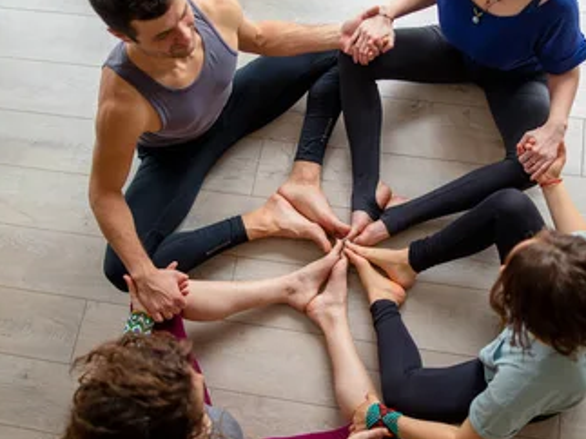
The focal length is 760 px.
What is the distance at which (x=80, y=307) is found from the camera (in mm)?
2105

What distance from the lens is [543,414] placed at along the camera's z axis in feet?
5.50

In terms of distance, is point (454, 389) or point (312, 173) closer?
point (454, 389)

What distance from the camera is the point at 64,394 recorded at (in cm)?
203

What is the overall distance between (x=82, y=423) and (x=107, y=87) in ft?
2.36

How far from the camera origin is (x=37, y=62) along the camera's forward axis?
2.43m

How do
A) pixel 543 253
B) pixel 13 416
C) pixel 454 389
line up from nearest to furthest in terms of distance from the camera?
1. pixel 543 253
2. pixel 454 389
3. pixel 13 416

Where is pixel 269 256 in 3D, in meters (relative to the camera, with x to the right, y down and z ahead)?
(-0.06, 0.10, 2.08)

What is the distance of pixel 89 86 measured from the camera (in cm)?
237

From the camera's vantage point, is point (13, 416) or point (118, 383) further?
point (13, 416)

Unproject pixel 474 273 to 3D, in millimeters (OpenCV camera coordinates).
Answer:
(480, 142, 1981)

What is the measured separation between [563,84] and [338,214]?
683mm

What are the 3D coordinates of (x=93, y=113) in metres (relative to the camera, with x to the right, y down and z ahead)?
(-0.60, -0.32, 2.34)

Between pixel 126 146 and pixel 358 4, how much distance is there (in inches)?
38.4

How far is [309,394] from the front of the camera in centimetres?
193

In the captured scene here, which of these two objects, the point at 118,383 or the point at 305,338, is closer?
the point at 118,383

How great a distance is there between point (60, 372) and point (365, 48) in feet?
3.83

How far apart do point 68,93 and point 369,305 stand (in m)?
1.15

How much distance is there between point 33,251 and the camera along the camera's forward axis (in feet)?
7.18

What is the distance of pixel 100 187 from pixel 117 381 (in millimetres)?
605

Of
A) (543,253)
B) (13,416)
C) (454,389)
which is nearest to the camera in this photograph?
(543,253)

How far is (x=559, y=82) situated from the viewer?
1836 millimetres

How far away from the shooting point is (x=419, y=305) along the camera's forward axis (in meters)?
1.97
